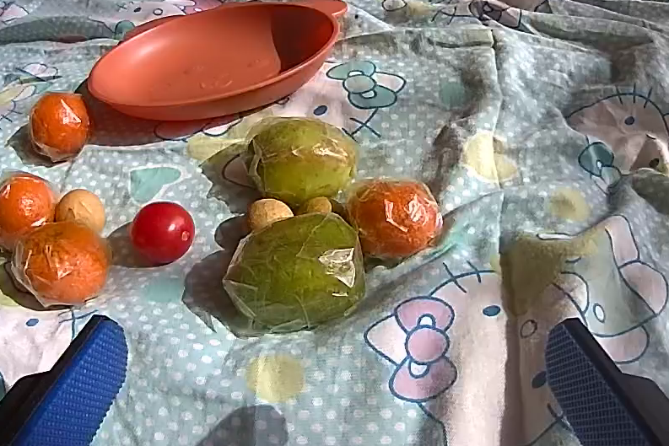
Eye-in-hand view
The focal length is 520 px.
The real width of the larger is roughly 5.3 cm.
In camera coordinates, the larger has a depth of 18.3 cm.
